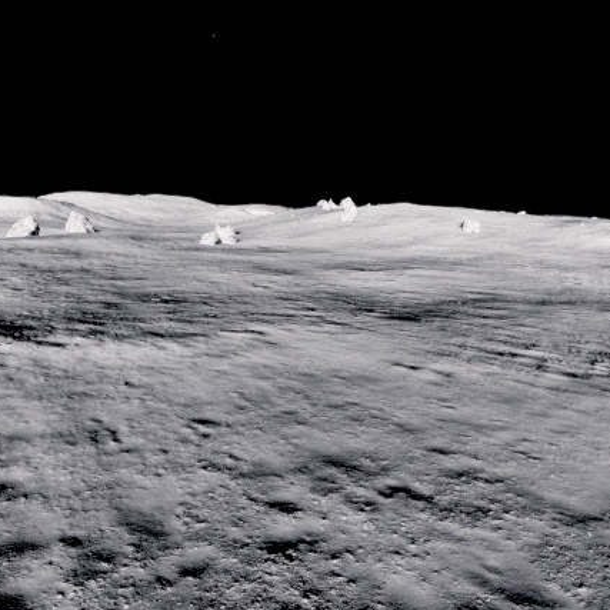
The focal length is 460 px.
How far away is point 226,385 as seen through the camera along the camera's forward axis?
1429 cm

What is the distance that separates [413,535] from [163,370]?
10.3 meters

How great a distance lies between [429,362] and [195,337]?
9843mm

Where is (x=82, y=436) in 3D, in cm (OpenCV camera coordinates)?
(-512, 302, 1066)

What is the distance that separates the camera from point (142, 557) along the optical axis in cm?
694

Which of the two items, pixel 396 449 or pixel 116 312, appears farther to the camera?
pixel 116 312

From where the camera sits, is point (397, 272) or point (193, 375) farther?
point (397, 272)

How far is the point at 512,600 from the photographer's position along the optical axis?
6.33m

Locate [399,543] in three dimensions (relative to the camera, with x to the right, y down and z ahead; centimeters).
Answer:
(152, 383, 740)

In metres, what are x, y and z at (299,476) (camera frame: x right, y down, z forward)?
(-0.11, 3.44, 9.27)

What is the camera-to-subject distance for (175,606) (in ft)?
20.0

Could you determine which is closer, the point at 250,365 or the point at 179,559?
the point at 179,559

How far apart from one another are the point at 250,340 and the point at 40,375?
7.92 meters

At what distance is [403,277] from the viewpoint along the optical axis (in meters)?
44.0

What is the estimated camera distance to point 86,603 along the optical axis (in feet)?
20.0

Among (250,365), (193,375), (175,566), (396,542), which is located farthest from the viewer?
(250,365)

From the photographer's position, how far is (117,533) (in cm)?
745

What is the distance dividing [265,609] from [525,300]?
33.1 metres

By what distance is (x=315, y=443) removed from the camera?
10.7 meters

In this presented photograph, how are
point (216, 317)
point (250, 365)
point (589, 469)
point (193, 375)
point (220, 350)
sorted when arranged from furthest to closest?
point (216, 317) → point (220, 350) → point (250, 365) → point (193, 375) → point (589, 469)

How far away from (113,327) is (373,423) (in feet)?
46.7

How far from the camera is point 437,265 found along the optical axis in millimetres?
54519

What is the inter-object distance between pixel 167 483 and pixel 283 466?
2.31 metres
